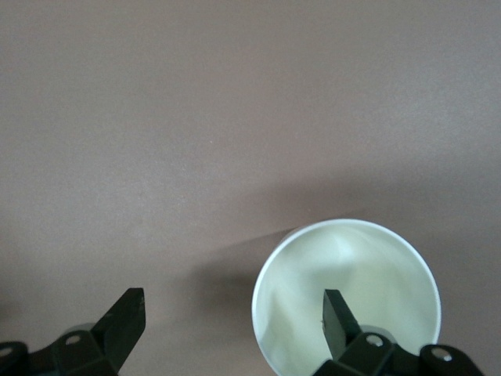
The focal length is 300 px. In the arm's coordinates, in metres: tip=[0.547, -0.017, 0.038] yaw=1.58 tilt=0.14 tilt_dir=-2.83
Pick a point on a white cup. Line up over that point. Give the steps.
White cup: pixel (355, 258)
Where the gripper would land: (240, 285)
Error right in the picture ≈ 0.077 m
Error up in the picture ≈ 0.019 m
Picture right, in the arm's axes = (cos(yaw), sin(yaw)) = (cos(1.58), sin(1.58)) = (-0.009, 1.000)
Picture up, in the arm's axes = (-sin(yaw), cos(yaw)) = (-1.000, -0.009)
Move = error right · picture right + error up · picture up = 0.077 · (-0.009, 1.000) + 0.019 · (-1.000, -0.009) = (-0.020, 0.077) m
Target = tip + move = (0.547, -0.017) + (-0.020, 0.077) = (0.527, 0.060) m
Distance to move = √((-0.020)² + 0.077²) = 0.080 m
Lined up to begin with (within 0.02 m)? 0.080 ≥ 0.02, so no
